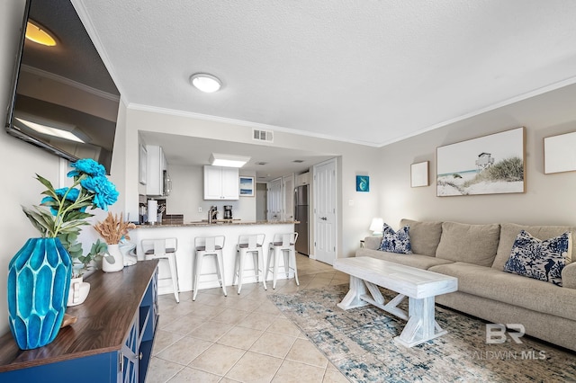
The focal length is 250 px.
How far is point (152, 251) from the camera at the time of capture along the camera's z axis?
3.18m

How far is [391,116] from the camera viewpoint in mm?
3629

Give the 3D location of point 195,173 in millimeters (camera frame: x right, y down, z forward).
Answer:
(-2216, -422, 6047)

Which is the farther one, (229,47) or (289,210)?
(289,210)

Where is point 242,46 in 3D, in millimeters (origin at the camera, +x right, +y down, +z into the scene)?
(-370, -1183, 2049)

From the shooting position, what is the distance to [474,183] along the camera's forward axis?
3.42 meters

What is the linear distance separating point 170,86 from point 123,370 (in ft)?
8.41

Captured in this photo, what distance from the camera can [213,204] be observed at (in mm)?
6211

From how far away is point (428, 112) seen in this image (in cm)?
349

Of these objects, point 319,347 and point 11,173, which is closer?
point 11,173

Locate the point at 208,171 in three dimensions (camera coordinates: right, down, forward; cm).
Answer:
(-180, -46, 568)

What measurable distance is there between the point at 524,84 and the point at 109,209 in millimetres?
4443

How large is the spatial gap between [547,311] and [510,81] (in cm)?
222

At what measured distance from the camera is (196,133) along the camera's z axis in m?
3.46

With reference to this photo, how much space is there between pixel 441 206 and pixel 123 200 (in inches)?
172

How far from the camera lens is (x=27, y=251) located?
0.85 m

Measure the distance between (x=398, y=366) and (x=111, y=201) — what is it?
2128 millimetres

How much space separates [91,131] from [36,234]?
0.70 metres

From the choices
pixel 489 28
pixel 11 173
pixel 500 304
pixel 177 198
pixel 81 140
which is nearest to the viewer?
pixel 11 173

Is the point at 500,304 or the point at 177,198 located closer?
the point at 500,304

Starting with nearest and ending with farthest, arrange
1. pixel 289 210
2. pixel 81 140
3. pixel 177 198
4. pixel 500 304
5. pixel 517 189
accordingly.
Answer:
pixel 81 140
pixel 500 304
pixel 517 189
pixel 177 198
pixel 289 210

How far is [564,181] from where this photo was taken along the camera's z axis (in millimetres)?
2623

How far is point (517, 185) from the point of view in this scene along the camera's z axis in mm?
2979
